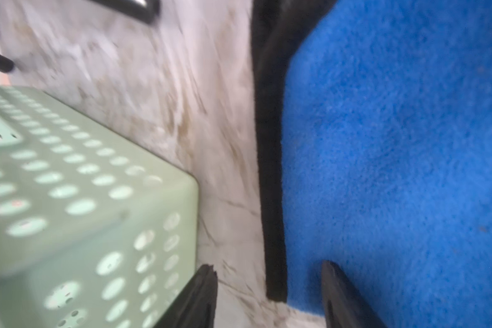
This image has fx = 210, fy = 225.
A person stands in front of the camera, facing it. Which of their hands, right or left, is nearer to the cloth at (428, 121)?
left
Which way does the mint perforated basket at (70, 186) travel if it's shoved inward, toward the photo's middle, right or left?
right
